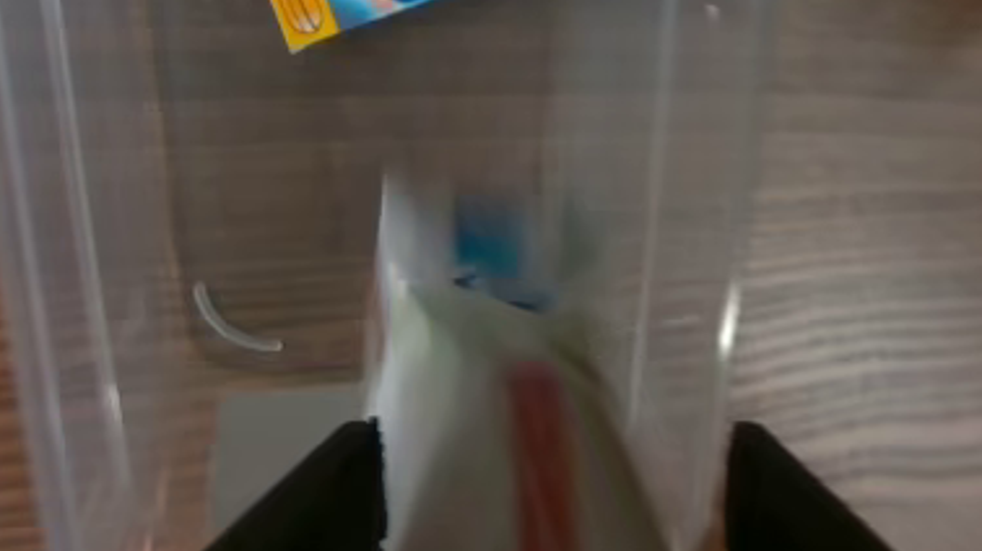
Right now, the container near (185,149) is 17 centimetres from the gripper tips.
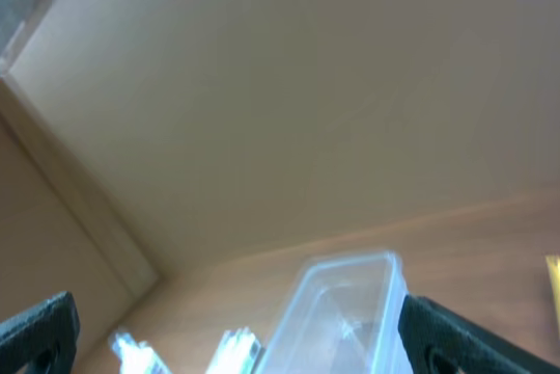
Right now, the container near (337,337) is 41 centimetres from the gripper tips.
